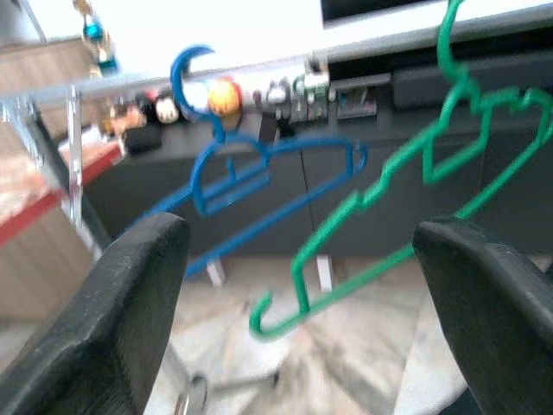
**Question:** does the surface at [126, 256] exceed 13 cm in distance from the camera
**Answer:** No

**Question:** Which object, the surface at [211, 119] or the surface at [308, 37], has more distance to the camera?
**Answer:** The surface at [211, 119]

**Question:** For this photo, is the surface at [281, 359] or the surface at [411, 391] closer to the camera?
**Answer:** The surface at [411, 391]

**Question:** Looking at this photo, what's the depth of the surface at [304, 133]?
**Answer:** 85.3 cm

